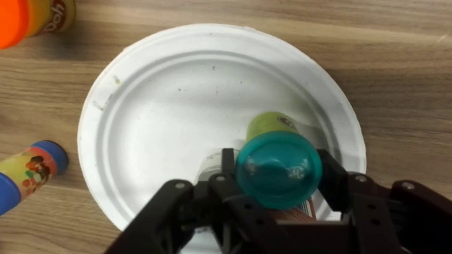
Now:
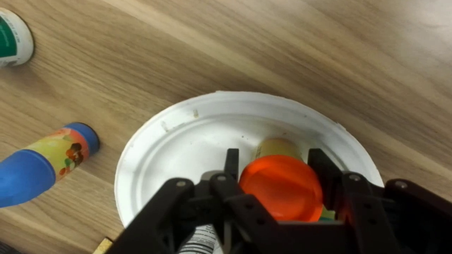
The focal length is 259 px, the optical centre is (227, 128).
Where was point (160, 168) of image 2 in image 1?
[124, 154]
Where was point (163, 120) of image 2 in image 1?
[93, 99]
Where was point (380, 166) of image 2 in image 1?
[326, 61]
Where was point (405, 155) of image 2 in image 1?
[344, 37]
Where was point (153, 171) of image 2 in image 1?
[119, 160]
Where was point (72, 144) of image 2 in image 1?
[32, 158]
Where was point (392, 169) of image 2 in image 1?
[340, 59]
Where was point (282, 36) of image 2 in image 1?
out of view
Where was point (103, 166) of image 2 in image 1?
[80, 176]
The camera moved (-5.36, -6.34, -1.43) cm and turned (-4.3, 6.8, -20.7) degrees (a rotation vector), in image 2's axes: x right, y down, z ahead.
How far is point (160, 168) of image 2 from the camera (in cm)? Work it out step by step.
Same point in image 1: (124, 154)
Lens distortion: small
Corrected for the turn = (124, 154) rotated by (4.3, -6.8, 20.7) degrees = (88, 90)
Shift in y = 90 - 168 = -78 px
Pixels from centre = 90 - 128 = -38 px
Depth = (focal length * move down - pixels from centre * move ahead) / shift = (259 * (-6.34) - (-38) * (-1.43)) / (-78) = (-1642.06 - 54.34) / (-78) = -1696.4 / (-78) = 21.7 cm
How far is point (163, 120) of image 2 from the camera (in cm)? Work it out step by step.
Same point in image 1: (93, 99)
Lens distortion: small
Corrected for the turn = (93, 99) rotated by (4.3, -6.8, 20.7) degrees = (74, 21)
Shift in y = 21 - 120 = -99 px
Pixels from centre = 21 - 128 = -107 px
Depth = (focal length * move down - pixels from centre * move ahead) / shift = (259 * (-6.34) - (-107) * (-1.43)) / (-99) = (-1642.06 - 153.01) / (-99) = -1795.07 / (-99) = 18.1 cm
